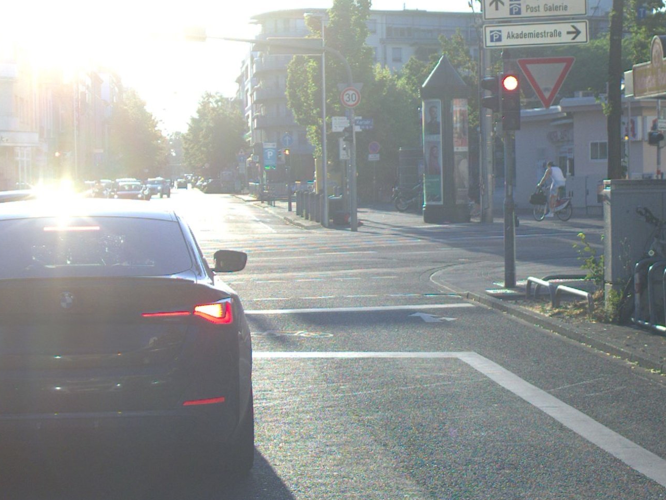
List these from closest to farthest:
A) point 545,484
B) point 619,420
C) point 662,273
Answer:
point 545,484, point 619,420, point 662,273

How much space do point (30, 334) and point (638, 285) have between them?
37.1ft

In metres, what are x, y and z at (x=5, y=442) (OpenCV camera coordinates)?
(-1.53, 0.89, 8.30)

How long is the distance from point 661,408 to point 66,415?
18.1ft

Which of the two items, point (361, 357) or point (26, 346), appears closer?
point (26, 346)

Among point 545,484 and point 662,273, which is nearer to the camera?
point 545,484

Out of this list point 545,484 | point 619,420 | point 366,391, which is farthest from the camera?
point 366,391

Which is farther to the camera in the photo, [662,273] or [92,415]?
[662,273]

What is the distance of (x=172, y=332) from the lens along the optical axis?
847 cm

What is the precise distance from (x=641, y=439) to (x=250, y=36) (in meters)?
41.9

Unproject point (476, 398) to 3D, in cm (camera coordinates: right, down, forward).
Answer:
(103, 106, 1283)

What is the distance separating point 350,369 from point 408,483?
5.71m

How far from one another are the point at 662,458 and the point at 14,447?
382 cm

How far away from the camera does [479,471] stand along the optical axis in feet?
31.7

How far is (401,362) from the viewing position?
15.7m

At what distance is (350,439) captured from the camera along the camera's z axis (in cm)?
1081

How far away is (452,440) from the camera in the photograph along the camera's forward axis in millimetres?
10845

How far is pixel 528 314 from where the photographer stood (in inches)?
839

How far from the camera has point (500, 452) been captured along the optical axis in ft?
33.9

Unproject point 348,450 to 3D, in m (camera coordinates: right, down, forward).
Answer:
(0.09, 1.15, 10.37)

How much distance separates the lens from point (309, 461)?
9954 millimetres

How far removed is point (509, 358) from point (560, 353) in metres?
0.67

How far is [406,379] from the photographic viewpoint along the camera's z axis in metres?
14.2
